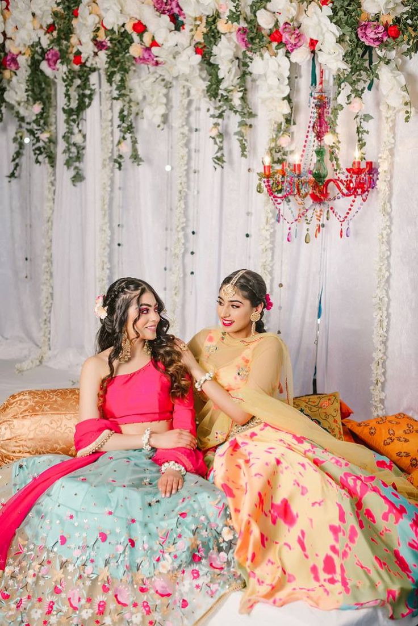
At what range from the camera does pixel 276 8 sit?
4.45m

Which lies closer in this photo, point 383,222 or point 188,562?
point 188,562

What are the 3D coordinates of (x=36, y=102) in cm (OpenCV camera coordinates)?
(-156, -191, 616)

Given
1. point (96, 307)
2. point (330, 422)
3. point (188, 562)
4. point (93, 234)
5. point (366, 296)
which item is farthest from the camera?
point (93, 234)

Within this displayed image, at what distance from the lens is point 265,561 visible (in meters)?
2.43

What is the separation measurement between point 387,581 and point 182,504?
2.53 feet

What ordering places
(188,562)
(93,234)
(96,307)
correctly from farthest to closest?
(93,234)
(96,307)
(188,562)

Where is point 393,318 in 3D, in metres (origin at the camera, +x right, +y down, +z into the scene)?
(1.21, 0.04, 4.45)

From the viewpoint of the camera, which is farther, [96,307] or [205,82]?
[205,82]

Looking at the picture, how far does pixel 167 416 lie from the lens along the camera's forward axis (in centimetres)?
307

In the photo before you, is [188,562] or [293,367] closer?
[188,562]

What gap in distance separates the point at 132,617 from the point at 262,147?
3592mm

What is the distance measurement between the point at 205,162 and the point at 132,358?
2.75m

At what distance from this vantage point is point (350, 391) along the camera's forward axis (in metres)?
4.69

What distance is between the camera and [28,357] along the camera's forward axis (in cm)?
636

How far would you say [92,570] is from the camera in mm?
2354

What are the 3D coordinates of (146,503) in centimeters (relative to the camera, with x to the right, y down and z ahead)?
(-23, 71, 253)

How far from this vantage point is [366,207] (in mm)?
4535

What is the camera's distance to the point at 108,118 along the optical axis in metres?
5.86

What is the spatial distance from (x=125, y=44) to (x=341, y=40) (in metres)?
1.90

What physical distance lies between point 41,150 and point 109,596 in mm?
4864

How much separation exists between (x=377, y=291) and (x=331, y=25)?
5.57 ft

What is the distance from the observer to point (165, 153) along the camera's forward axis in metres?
5.69
